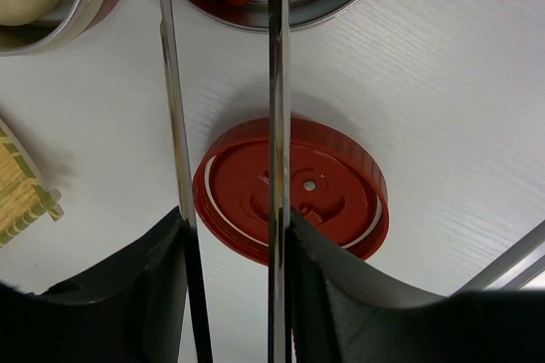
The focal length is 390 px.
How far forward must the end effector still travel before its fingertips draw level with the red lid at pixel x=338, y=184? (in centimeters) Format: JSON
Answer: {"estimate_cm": 5.1}
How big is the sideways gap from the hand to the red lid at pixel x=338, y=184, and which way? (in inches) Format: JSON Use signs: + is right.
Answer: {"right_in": 2.3}
